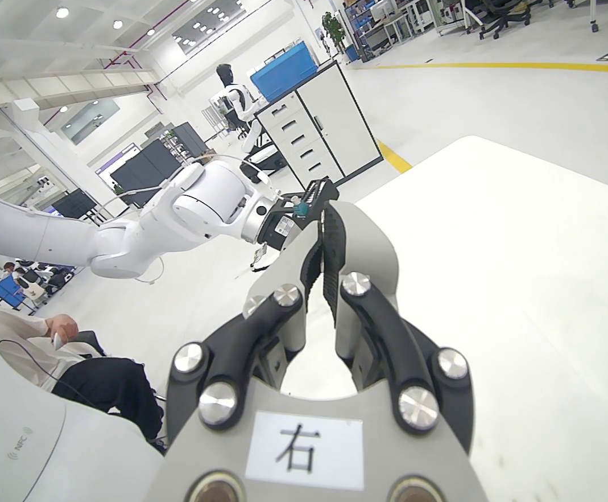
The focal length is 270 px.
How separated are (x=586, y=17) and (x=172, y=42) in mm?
7021

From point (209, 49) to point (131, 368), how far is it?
21.965ft

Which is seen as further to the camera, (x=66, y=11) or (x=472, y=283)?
(x=66, y=11)

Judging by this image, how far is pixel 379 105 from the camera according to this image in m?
3.51

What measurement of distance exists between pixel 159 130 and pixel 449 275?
7232 mm

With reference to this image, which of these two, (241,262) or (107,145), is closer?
(241,262)

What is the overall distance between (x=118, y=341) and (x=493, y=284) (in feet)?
10.56

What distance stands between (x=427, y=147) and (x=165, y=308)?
2752 millimetres

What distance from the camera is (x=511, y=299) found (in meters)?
0.31

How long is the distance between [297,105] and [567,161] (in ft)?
5.74

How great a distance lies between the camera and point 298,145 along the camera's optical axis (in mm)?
2237

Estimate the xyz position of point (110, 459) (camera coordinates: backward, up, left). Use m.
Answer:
(-0.391, -0.299, 0.275)

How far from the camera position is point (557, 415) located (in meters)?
0.22

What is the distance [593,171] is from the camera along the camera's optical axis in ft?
3.69

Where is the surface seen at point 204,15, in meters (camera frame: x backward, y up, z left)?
(-5.242, 5.145, 2.175)

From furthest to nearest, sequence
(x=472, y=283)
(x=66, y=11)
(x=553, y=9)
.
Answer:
(x=66, y=11)
(x=553, y=9)
(x=472, y=283)

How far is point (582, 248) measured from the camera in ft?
0.95

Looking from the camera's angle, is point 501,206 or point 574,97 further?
point 574,97

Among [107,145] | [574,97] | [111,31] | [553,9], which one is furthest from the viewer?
[107,145]

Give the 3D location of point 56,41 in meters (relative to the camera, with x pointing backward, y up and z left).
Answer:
(-3.889, 3.481, 4.201)

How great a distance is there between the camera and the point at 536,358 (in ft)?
0.85

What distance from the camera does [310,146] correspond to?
88.68 inches

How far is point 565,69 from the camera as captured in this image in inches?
67.33
